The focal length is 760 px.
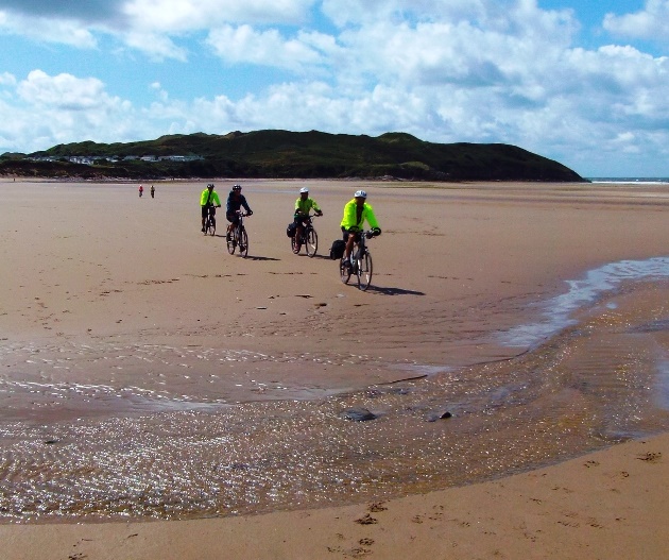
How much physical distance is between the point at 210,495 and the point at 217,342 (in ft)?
12.9

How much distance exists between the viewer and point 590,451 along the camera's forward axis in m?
5.12

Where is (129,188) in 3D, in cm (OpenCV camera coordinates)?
(-1812, -805, 6669)

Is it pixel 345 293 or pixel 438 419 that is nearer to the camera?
pixel 438 419

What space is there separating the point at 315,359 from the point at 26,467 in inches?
133

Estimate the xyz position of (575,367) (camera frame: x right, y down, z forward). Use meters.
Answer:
(2.38, 0.86, 7.48)

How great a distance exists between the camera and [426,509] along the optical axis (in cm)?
419

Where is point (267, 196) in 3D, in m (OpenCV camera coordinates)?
(-4.63, -5.76, 51.94)

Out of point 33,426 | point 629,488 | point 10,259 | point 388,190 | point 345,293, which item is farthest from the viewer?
point 388,190

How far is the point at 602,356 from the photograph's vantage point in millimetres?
7961

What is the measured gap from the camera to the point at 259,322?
932 centimetres

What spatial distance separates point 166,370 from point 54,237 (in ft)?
41.7

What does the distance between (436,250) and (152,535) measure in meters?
14.5

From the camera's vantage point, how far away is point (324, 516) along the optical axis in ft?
13.5

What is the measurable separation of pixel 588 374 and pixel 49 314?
633 centimetres

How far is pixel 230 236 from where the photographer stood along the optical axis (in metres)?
17.0

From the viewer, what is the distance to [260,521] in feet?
13.3

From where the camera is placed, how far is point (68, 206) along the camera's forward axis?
33.8 metres

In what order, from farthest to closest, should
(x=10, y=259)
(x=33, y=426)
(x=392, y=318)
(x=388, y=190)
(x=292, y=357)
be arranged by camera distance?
(x=388, y=190)
(x=10, y=259)
(x=392, y=318)
(x=292, y=357)
(x=33, y=426)

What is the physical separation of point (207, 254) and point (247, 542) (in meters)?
13.0

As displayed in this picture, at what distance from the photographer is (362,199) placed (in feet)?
40.9

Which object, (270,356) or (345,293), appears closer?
(270,356)

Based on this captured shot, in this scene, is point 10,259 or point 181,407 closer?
point 181,407
